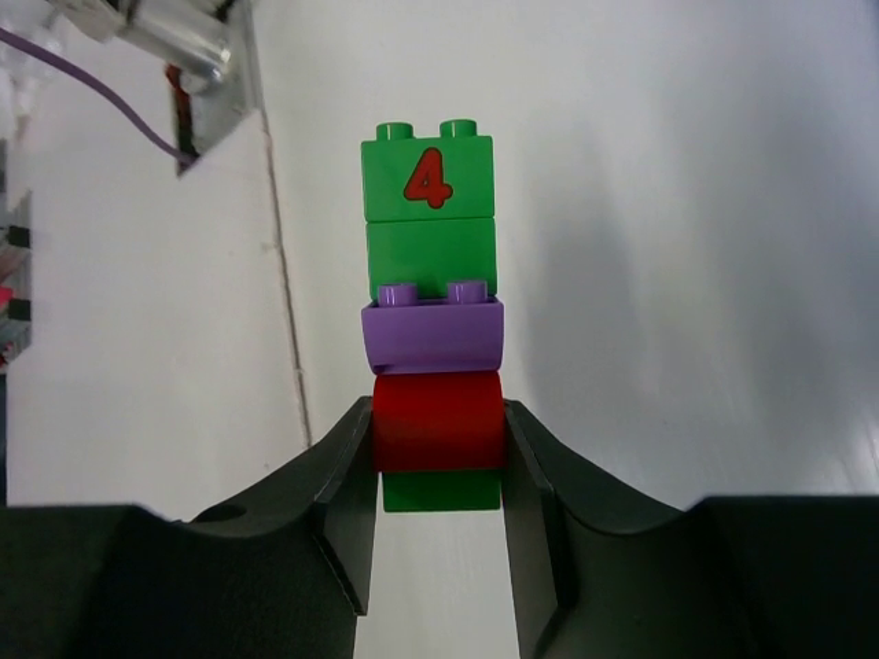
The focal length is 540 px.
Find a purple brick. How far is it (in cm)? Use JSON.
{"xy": [437, 335], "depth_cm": 12.2}
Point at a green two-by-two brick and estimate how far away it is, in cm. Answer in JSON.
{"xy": [422, 243], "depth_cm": 12.9}
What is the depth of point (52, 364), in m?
0.659
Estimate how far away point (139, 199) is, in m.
0.556
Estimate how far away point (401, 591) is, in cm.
31.8
